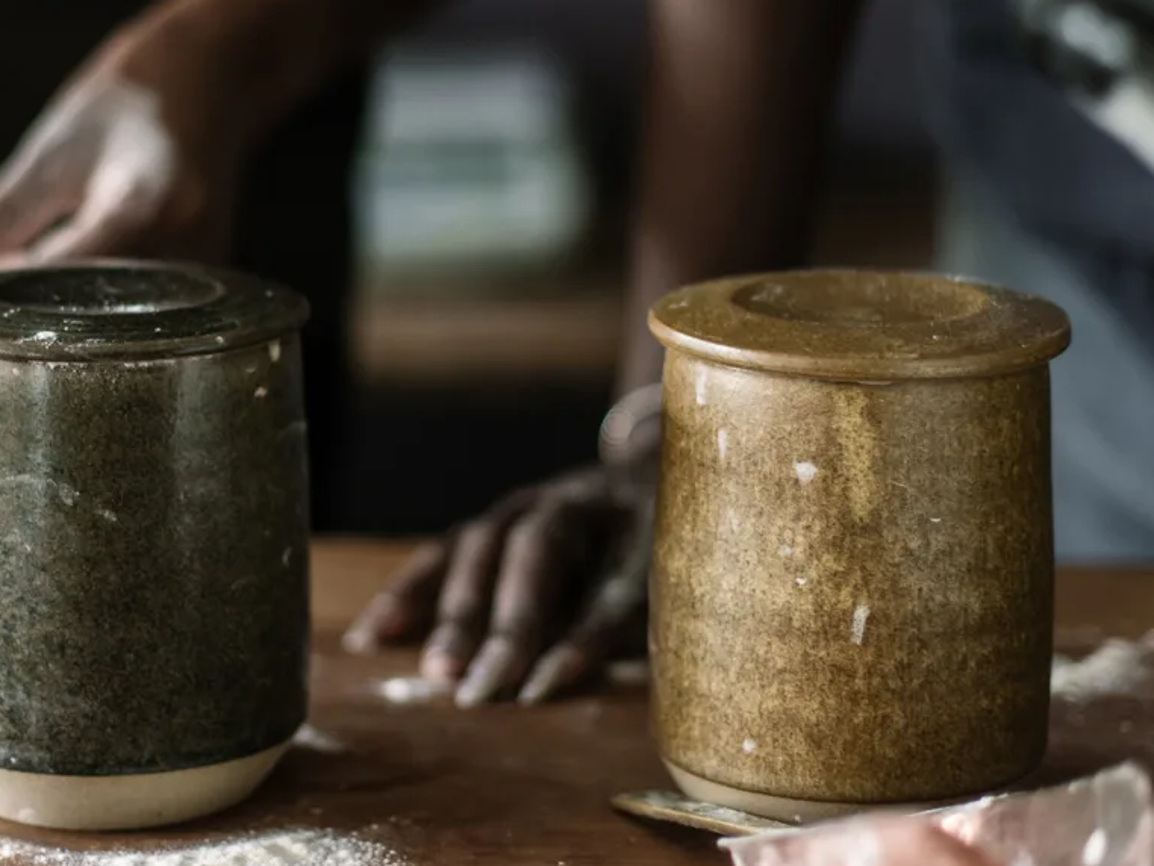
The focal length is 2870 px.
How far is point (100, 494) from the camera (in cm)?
82.7
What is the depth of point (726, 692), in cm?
83.6
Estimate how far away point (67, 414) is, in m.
0.821
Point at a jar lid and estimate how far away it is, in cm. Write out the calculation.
Pixel: (862, 324)
Edges: (650, 318), (1068, 330)
Apparent size = sqrt((1068 - 650)^2 + (330 - 318)^2) = 418 px
True size: about 12.0 cm
Depth = focal length * true size / apparent size = 2870 * 12.0 / 418 = 82.4 cm
